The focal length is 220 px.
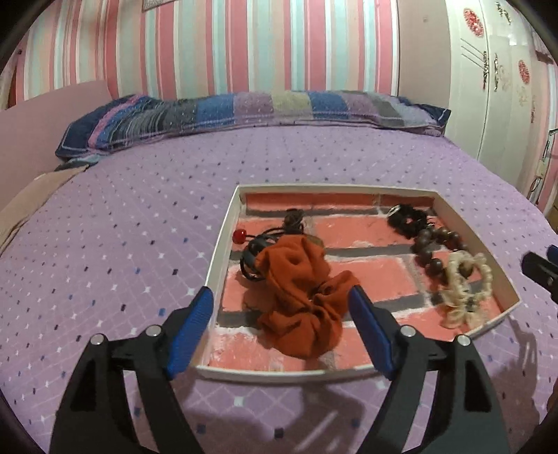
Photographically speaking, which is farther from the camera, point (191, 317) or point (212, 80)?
point (212, 80)

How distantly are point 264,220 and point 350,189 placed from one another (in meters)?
0.133

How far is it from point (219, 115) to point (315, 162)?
0.566 metres

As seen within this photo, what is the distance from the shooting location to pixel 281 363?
5.53 inches

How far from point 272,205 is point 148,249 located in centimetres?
18.4

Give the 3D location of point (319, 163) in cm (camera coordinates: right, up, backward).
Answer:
(8.9, 14.4, -45.1)

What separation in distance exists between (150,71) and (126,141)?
0.844m

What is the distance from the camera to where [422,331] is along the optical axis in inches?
5.85

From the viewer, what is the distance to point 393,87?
3.998ft

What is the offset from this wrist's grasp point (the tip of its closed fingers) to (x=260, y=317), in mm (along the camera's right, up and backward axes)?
(-14, -34, -26)

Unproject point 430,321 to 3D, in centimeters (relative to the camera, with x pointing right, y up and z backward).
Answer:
(14.5, -8.8, -15.4)

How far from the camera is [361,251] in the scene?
234 mm

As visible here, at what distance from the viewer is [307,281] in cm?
14.0

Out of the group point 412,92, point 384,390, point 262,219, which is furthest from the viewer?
point 412,92

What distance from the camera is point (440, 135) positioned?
86.4cm

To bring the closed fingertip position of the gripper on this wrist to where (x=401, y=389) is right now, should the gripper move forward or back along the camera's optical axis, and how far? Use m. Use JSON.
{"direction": "back", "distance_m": 0.089}

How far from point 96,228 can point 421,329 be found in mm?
491

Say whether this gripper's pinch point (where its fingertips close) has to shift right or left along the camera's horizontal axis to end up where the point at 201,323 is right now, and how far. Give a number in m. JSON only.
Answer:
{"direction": "left", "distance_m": 0.037}

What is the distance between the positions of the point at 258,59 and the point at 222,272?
4.944 feet

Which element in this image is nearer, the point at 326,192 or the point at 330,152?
the point at 326,192

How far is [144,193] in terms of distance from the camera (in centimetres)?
37.5

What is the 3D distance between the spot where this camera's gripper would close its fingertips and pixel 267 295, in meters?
0.068

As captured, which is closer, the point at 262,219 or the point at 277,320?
the point at 277,320

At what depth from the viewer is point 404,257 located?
0.224 m

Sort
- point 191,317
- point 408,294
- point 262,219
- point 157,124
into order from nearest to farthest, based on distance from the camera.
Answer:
point 191,317
point 408,294
point 262,219
point 157,124

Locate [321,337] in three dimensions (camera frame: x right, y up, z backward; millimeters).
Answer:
(30, -78, -140)

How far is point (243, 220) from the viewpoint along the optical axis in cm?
28.5
